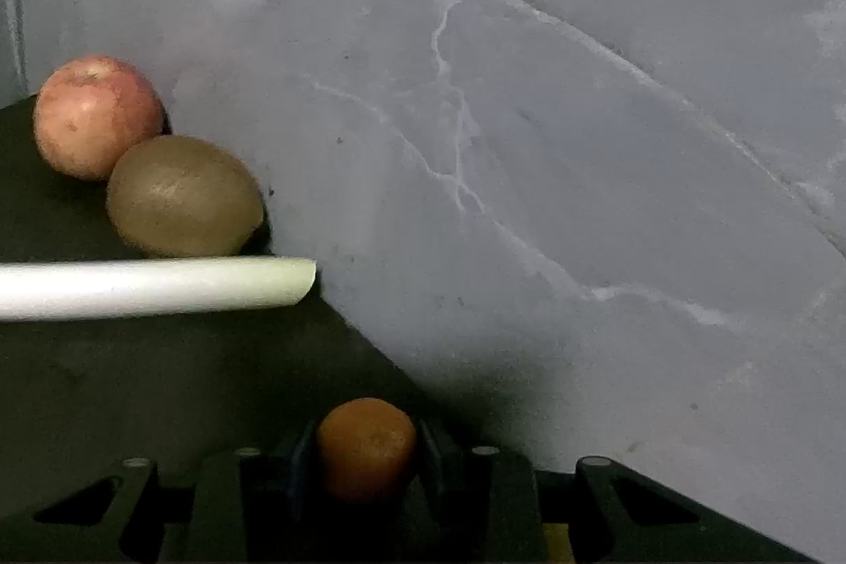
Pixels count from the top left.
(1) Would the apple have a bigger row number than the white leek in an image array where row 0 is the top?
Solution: no
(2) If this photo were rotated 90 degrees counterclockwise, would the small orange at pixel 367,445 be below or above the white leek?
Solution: above
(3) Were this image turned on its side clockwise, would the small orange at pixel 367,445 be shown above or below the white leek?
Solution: below
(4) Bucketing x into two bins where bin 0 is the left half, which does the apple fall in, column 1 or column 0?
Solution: column 0
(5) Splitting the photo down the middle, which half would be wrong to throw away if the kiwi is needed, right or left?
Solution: left
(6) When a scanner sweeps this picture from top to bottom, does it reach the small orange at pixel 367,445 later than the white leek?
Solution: yes
